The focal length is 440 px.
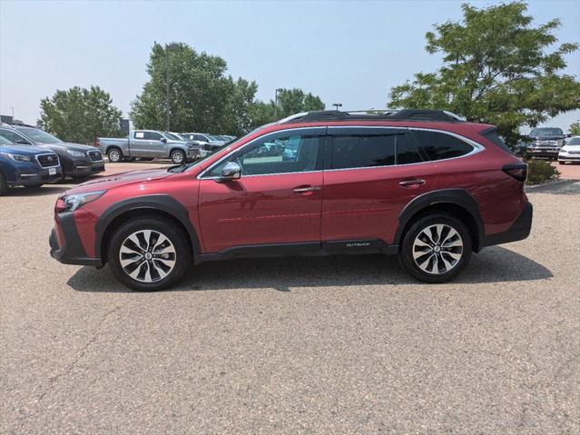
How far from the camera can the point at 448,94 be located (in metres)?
11.4

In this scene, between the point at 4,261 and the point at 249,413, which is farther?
the point at 4,261

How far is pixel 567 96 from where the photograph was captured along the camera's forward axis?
33.6 feet

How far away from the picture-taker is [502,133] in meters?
11.5

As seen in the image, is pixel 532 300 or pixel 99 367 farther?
pixel 532 300

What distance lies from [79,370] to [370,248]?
9.22 feet

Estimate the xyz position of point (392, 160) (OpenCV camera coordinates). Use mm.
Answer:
(1047, -584, 4535)

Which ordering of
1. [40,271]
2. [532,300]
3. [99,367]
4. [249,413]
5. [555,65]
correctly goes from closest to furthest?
[249,413] → [99,367] → [532,300] → [40,271] → [555,65]

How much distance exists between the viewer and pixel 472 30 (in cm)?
1110

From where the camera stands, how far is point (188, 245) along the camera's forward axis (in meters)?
4.38

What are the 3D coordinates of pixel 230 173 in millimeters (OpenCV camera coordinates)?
(-568, -422, 4215)

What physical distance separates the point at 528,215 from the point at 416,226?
1.26m

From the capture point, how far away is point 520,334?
3439 mm

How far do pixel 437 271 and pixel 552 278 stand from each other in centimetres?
131

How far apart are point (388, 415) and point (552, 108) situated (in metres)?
10.7

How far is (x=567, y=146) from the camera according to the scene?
22.0 metres

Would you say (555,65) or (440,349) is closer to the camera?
(440,349)

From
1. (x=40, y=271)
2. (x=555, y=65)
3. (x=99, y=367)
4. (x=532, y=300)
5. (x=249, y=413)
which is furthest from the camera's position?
(x=555, y=65)

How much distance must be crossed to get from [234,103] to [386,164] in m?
77.0

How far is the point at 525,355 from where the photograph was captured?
3.12m

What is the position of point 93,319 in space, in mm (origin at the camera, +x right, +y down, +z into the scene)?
(-1669, 862, 3766)

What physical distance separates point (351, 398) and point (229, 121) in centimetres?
6046

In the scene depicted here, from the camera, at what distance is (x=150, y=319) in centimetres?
375
